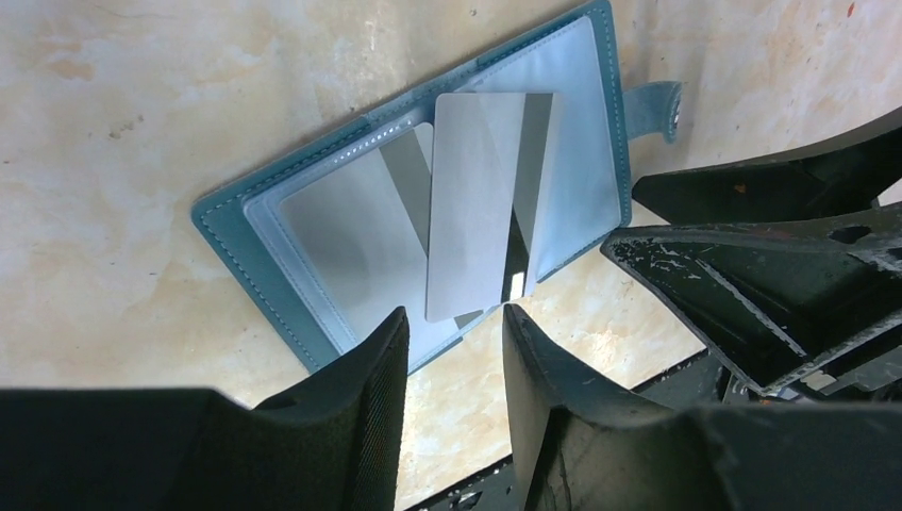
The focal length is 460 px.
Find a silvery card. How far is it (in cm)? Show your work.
Pixel: (473, 202)
Edges: (488, 306), (498, 93)
Span in the image = √((498 − 488)² + (306 − 93)²) = 213 px
Real span ≈ 8.5 cm
Depth = focal length × real span ÷ span in the image = 460 × 8.5 ÷ 213 = 18.4 cm
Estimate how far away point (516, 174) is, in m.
0.174
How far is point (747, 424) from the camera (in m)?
0.033
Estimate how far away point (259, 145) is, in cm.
13.2
